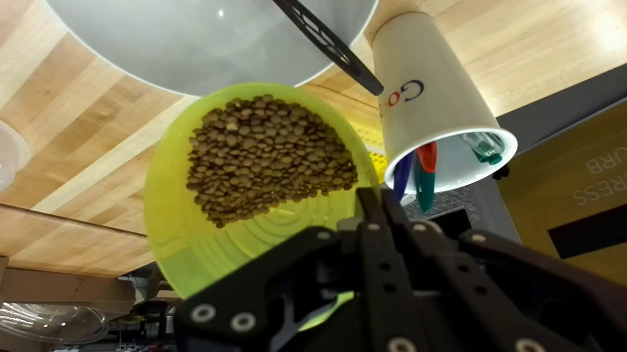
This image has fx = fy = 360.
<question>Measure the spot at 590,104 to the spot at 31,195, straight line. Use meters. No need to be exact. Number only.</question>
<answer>1.19</answer>
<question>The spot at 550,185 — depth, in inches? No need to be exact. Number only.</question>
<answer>40</answer>
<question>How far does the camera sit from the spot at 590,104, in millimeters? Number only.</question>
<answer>923</answer>
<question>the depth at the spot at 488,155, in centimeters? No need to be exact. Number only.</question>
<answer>23</answer>
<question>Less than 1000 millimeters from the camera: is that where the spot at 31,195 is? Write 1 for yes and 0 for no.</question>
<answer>1</answer>
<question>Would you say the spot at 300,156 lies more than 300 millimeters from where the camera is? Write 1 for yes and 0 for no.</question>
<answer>0</answer>
